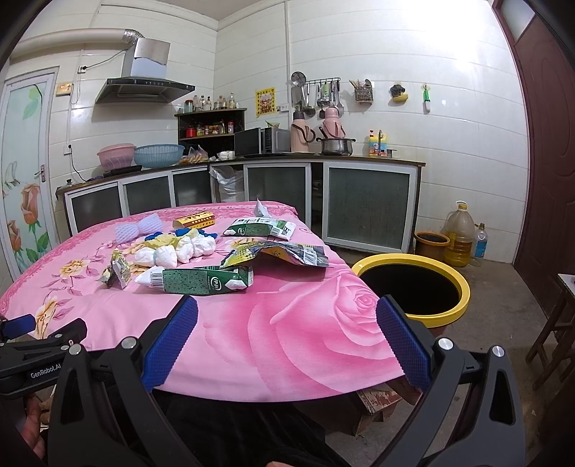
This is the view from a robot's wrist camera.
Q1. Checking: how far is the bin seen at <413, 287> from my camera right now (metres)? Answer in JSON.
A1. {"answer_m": 0.489}

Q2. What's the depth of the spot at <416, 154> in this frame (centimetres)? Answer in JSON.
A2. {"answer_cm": 151.0}

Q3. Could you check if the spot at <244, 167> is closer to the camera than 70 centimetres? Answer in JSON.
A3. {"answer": false}

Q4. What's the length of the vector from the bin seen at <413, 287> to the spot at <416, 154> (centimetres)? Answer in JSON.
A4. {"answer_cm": 148.5}

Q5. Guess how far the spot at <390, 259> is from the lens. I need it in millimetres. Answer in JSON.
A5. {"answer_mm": 504}

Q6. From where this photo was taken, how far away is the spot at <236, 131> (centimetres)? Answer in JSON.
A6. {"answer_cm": 235.1}

